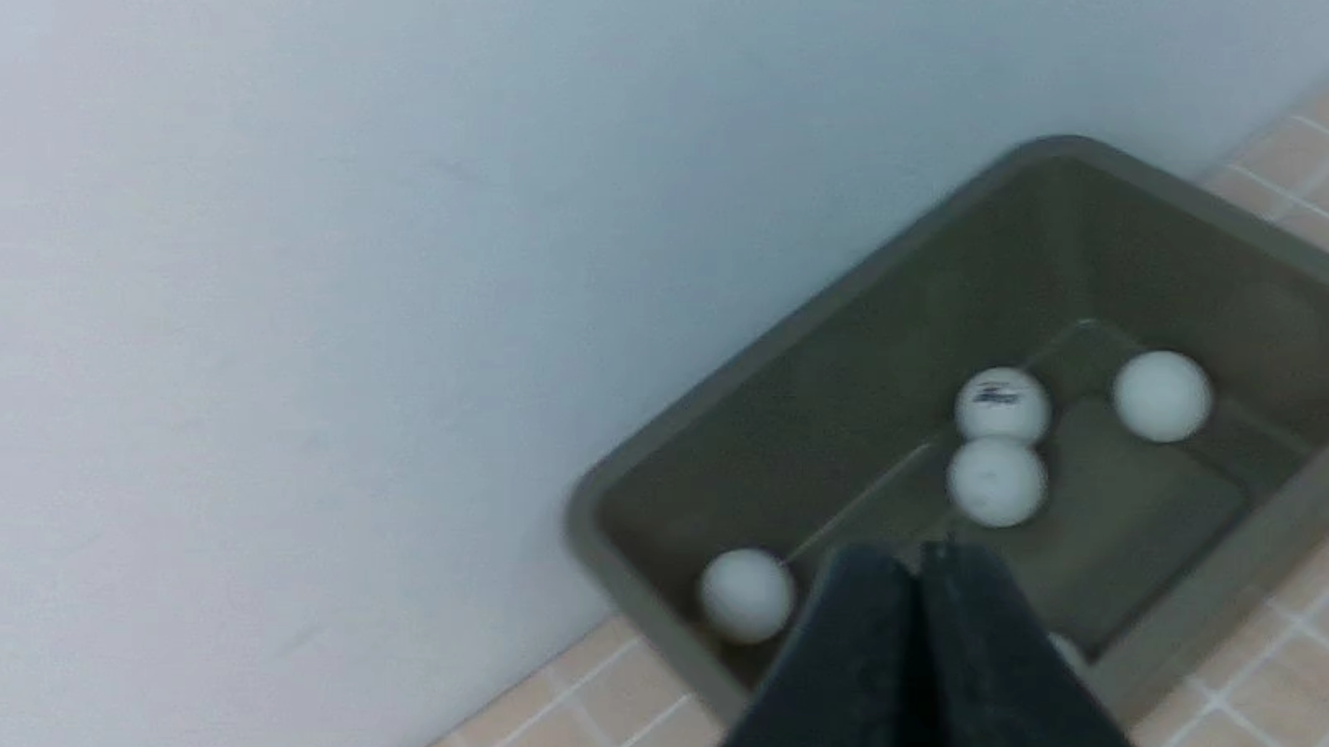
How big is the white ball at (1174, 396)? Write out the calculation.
Physical span ≈ 4.2 cm
Edges: (1113, 396), (1211, 396)
Span in pixels = 1211 - 1113 = 98 px
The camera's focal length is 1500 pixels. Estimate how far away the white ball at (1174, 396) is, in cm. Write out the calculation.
Distance from the camera = focal length × physical span / span in pixels = 1500 × 4.2 / 98 = 64.3 cm
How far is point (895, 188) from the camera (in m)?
0.662
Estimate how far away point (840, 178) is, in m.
0.638
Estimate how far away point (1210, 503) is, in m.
0.636
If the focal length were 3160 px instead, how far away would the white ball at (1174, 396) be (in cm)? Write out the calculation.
Distance from the camera = focal length × physical span / span in pixels = 3160 × 4.2 / 98 = 135.4 cm
